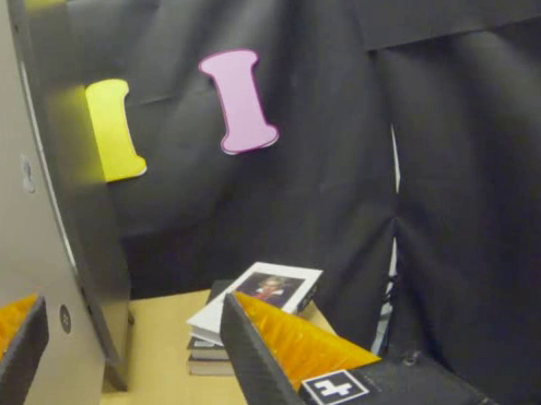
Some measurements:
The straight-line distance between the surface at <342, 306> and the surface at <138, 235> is 0.66 m.
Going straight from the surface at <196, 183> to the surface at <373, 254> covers 0.58 m.
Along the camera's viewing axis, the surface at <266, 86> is 0.82 m out.
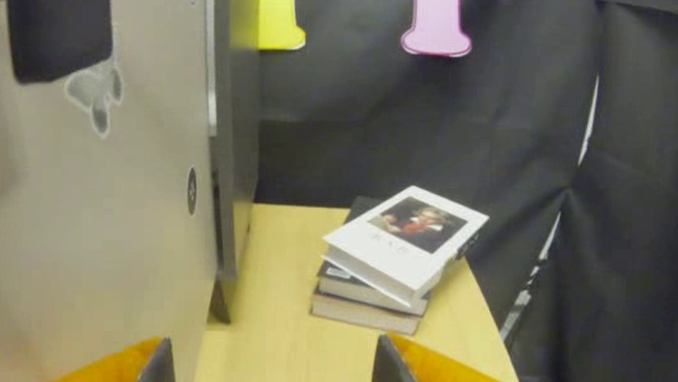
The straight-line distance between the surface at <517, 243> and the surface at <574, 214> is 0.17 m.
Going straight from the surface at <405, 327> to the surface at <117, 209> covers 0.43 m.
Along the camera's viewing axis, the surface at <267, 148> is 0.81 m out.
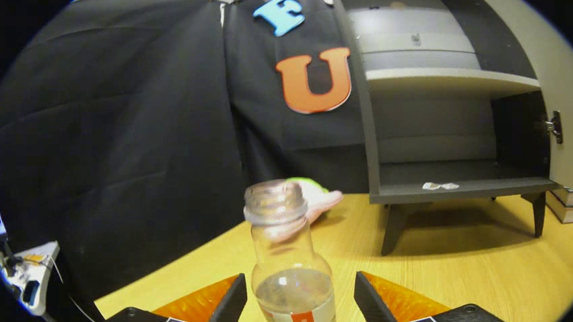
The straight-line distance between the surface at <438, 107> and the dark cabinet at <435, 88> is 0.15 m.
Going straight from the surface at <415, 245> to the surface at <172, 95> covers 0.92 m.
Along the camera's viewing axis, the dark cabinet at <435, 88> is 0.31 m out.
